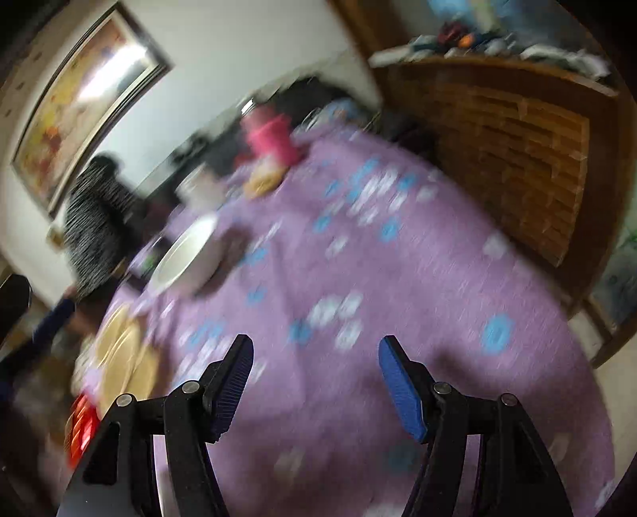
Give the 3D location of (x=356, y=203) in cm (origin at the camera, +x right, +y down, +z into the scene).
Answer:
(5.2, -9.0, 29.4)

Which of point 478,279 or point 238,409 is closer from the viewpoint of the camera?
point 478,279

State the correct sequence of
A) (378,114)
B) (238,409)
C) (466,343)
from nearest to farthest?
(466,343), (238,409), (378,114)

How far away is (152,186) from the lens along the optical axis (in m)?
1.500

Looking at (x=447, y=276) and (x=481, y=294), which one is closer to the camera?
(x=481, y=294)

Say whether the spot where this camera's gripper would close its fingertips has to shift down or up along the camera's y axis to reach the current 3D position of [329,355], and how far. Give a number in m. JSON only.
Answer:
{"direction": "down", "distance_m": 0.029}

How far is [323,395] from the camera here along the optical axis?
17.2 centimetres

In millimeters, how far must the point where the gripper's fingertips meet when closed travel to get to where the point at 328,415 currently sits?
75

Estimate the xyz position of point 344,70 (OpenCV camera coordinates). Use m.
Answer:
(0.205, -1.421, 1.254)

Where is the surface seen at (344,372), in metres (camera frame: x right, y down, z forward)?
(0.023, 0.075, 0.177)

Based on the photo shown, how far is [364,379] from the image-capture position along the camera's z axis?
6.53 inches

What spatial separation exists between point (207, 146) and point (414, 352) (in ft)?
5.548

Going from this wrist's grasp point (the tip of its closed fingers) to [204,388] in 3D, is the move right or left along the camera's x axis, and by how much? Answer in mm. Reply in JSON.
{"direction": "left", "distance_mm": 40}

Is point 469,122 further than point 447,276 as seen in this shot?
Yes

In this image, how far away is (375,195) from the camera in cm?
28.0

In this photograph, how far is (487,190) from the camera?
2.378ft

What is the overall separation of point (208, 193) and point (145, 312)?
0.302 meters

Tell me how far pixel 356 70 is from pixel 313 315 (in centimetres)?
182.9

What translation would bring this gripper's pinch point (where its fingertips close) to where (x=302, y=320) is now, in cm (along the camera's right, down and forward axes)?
(-1.2, 0.7, 9.9)

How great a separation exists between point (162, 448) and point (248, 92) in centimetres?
181.5

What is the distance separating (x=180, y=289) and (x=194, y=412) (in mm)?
277

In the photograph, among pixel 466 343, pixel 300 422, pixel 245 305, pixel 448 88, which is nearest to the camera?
pixel 466 343

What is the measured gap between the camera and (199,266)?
0.292 meters

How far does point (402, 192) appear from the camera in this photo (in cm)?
25.4

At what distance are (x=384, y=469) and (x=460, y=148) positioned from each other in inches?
41.41

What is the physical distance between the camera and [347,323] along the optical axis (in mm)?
203

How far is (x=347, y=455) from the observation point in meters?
0.133
